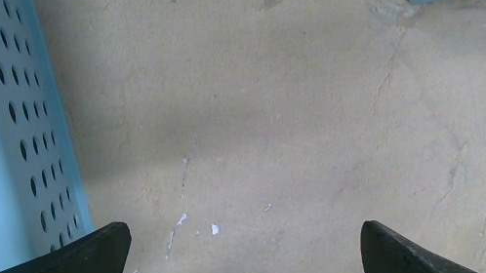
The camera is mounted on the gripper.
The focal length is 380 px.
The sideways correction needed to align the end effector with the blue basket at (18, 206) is 0.077 m left.
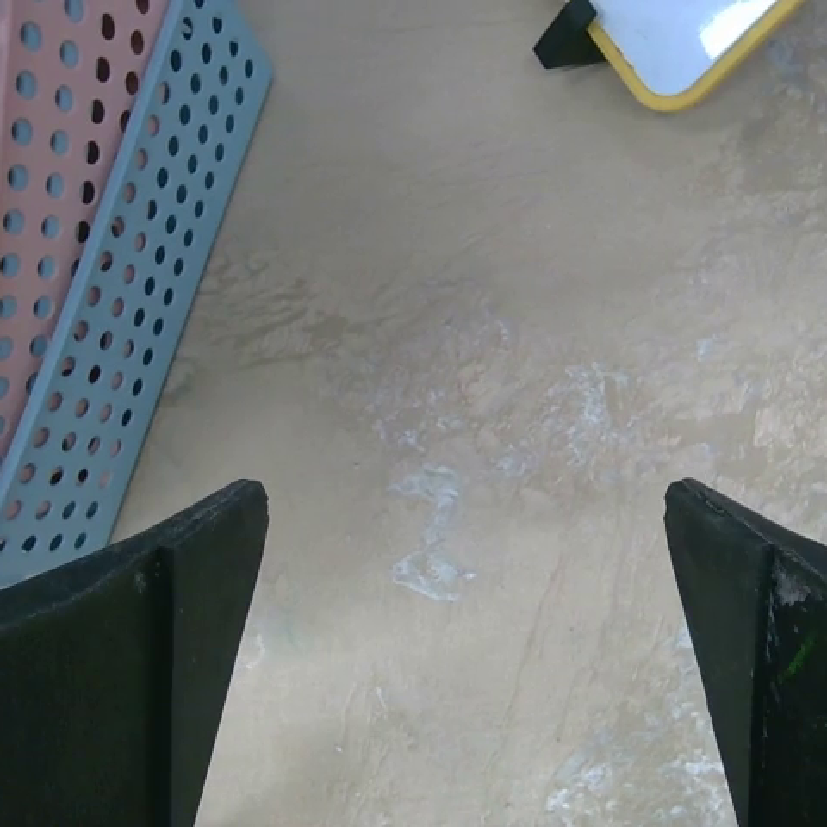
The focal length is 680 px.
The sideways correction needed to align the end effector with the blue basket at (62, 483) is 0.167 m left.
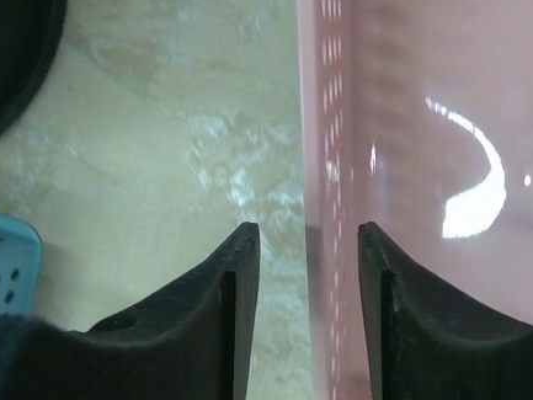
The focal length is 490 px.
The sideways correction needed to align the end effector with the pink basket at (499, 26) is 0.108 m right.
